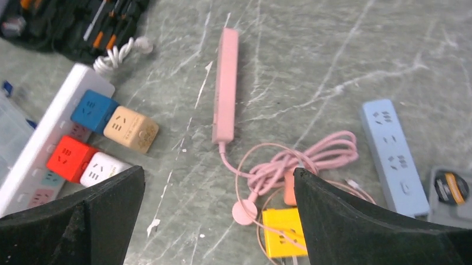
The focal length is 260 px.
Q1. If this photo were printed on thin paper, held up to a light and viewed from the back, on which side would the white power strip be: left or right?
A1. right

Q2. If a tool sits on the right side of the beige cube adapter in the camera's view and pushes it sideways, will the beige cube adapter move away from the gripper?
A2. yes

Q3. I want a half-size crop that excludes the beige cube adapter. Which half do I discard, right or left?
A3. left

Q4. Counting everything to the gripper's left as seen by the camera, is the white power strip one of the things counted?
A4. yes

